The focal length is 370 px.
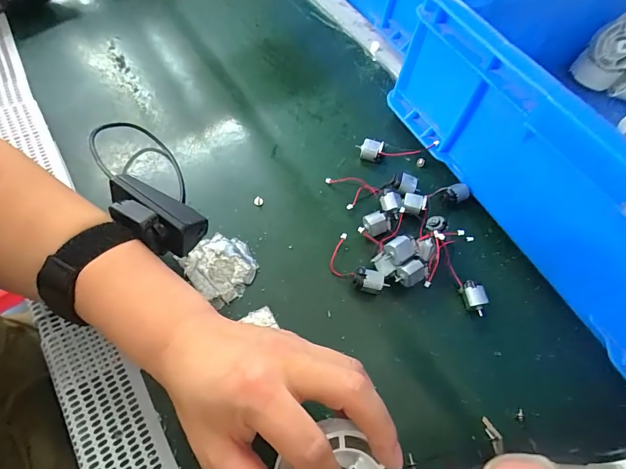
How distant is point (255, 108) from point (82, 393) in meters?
0.317

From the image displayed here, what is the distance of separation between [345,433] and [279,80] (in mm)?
391

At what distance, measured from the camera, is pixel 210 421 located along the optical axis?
0.579 ft

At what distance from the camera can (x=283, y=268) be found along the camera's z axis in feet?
1.051

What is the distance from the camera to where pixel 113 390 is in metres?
0.257

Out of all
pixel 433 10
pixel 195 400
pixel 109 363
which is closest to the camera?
pixel 195 400

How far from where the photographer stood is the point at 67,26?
449mm

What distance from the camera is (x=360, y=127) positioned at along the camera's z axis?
0.397 metres

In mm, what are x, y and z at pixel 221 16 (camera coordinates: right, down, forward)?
(-125, -299, 512)

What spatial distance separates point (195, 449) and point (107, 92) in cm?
38.6

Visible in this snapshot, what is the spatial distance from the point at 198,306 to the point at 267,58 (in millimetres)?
361

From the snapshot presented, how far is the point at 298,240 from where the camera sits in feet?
1.101

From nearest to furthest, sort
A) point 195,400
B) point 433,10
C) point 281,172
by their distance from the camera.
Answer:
point 195,400, point 433,10, point 281,172

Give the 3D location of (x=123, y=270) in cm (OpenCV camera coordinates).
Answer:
(-11.6, 2.2, 22.9)

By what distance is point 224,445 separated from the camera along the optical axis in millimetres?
176

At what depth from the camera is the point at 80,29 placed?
1.487 feet

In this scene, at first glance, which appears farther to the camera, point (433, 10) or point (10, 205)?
point (433, 10)

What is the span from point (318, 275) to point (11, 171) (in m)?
0.227

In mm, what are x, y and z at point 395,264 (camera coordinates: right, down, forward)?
(66, 24, 299)

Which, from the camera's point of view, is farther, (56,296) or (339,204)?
(339,204)

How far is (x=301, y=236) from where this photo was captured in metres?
0.338

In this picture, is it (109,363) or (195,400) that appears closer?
(195,400)

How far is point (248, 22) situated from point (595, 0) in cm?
40.0
